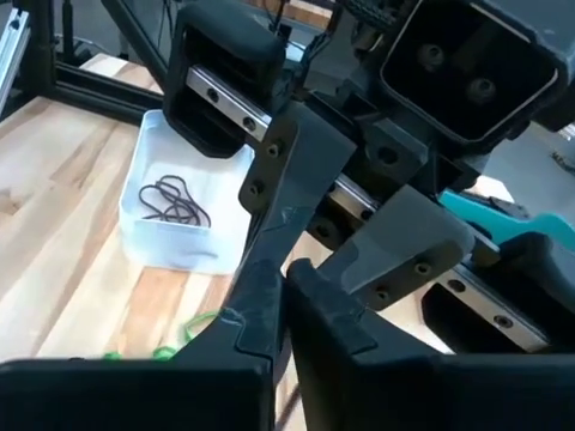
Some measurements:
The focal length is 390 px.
What's farther from the viewpoint: pixel (x=427, y=295) or pixel (x=115, y=184)?

The more distant is pixel (x=115, y=184).

please estimate depth for pixel (x=11, y=117)
In inches, please.

Roughly 17.5 inches from the viewpoint.

pixel (x=258, y=293) further than 1 inch from cam
Reply YES or NO.

YES

Give me the range from the camera to pixel (x=528, y=298). In inches, please.

I'd say 5.6 inches.

what's the real distance pixel (x=427, y=295) to pixel (x=221, y=151)
In inches, please.

They're about 4.4 inches apart.

